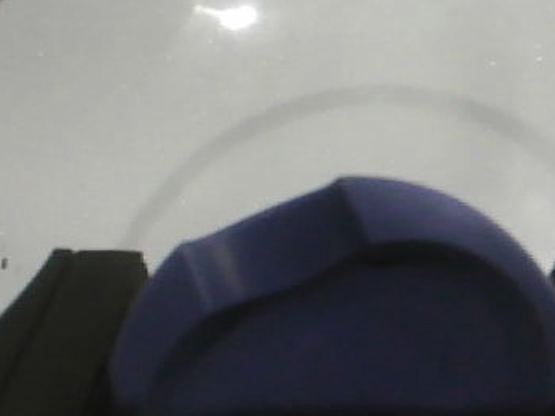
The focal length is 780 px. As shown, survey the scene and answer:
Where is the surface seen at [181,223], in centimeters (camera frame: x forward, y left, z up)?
(23.2, 2.8, -0.4)

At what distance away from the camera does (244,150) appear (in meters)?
0.227

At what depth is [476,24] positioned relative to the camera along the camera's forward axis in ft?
0.701

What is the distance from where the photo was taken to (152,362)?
8.9 centimetres

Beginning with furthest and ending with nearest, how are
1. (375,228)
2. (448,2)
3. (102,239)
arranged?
1. (102,239)
2. (448,2)
3. (375,228)

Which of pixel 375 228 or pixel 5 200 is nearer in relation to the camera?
pixel 375 228

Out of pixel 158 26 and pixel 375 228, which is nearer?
pixel 375 228

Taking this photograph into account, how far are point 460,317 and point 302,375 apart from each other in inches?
0.73

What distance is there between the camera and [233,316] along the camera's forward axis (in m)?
0.087

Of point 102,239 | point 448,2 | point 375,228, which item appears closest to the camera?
point 375,228

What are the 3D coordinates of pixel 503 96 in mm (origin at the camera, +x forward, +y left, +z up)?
(217, -64, 31)

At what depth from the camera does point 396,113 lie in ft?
0.725

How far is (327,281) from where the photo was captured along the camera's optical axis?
0.282ft

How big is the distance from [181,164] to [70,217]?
0.035m

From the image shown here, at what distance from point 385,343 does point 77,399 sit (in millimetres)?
33

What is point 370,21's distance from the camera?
0.217 m

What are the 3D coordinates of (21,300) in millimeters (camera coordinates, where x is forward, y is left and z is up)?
(99, 30, -11)

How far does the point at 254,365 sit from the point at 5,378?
2.6 cm

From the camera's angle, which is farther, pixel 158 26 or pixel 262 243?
pixel 158 26

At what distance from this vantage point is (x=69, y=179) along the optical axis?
23.2cm

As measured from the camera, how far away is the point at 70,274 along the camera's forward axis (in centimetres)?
10.4

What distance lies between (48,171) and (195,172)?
42 mm
